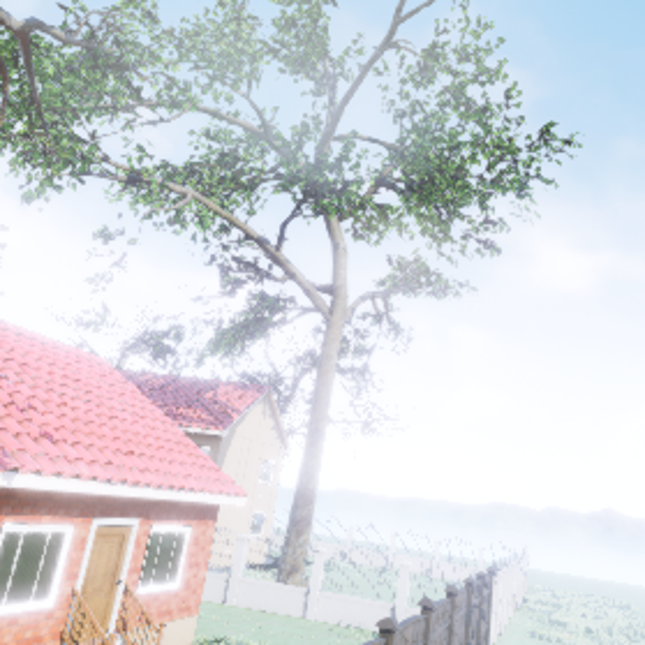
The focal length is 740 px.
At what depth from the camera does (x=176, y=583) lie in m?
19.5

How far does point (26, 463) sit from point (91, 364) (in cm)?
955

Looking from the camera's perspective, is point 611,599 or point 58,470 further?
point 611,599

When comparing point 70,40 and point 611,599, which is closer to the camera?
point 70,40

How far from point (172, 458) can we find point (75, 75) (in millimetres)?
10844

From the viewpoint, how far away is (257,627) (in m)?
25.1

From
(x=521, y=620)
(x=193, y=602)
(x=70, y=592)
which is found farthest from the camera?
(x=521, y=620)

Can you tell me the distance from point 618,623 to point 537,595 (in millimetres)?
11268

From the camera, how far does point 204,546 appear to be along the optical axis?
819 inches

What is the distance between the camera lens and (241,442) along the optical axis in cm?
4416

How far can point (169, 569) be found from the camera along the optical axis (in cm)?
1920

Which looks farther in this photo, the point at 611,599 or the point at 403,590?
the point at 611,599

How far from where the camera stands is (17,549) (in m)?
13.9

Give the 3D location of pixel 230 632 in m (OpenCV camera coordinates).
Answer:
(-2.56, 8.73, 23.69)

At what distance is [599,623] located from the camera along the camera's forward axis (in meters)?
39.4

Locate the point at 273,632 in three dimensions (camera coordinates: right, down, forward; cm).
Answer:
(-133, 913, 2465)

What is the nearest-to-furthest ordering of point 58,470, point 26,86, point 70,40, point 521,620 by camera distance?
point 58,470
point 70,40
point 26,86
point 521,620

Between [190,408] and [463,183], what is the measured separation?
1983 cm

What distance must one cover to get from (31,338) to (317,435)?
56.0 feet

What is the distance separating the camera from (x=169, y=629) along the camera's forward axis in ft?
63.9

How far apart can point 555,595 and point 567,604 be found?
21.3ft

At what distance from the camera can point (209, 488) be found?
19125 mm

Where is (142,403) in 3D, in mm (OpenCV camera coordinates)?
(-5016, 2050, 22092)
